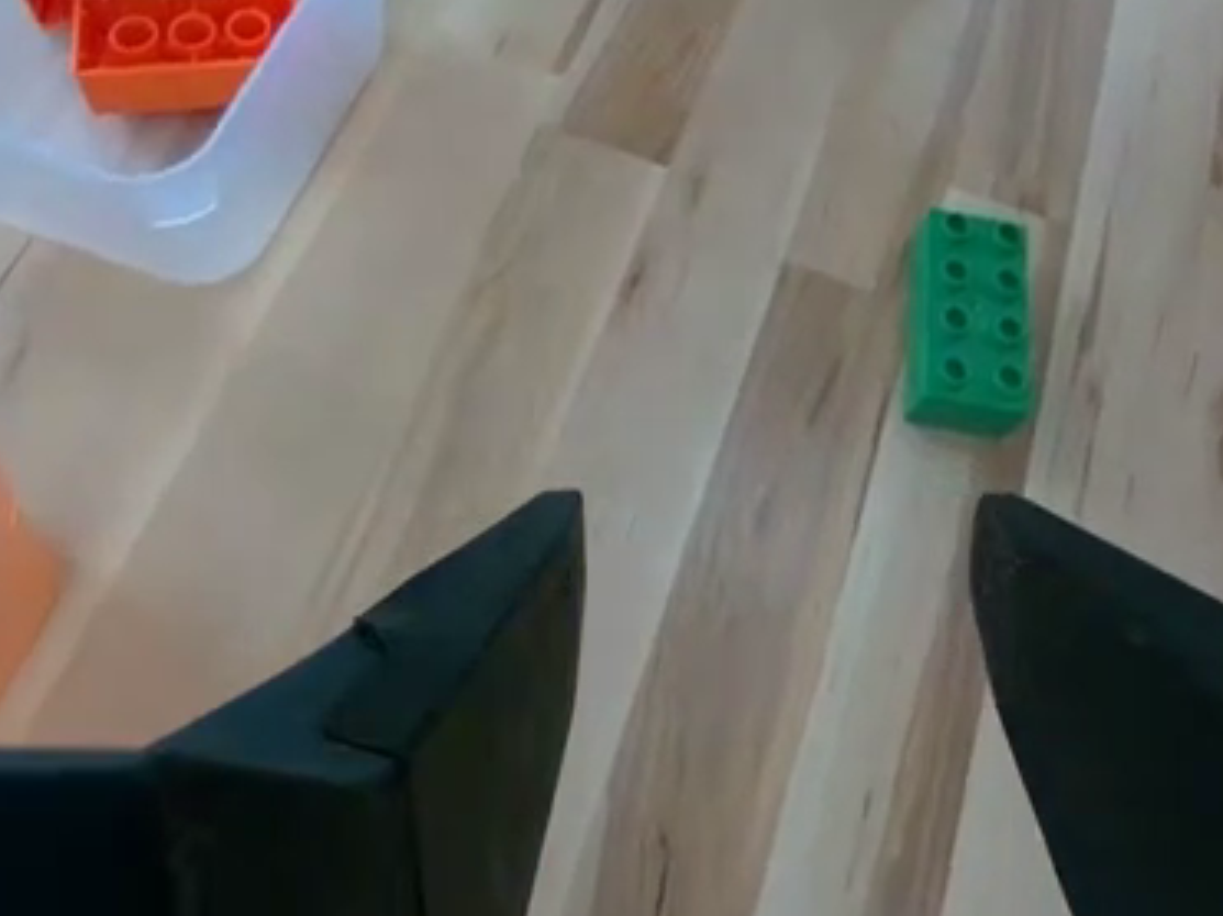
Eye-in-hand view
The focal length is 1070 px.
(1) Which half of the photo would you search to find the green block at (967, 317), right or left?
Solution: right
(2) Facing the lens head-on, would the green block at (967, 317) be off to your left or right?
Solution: left
